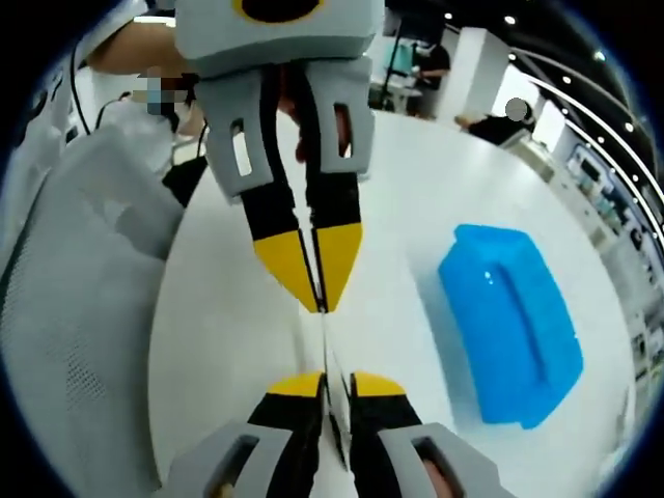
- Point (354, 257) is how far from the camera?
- Looks like 10.5 cm.
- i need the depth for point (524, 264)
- Estimated at 17.6 cm.
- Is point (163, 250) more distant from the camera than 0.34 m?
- no
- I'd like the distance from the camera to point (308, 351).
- Roughly 14.4 cm.
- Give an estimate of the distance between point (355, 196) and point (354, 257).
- ~2.9 cm
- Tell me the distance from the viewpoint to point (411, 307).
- Depth: 17.3 cm.
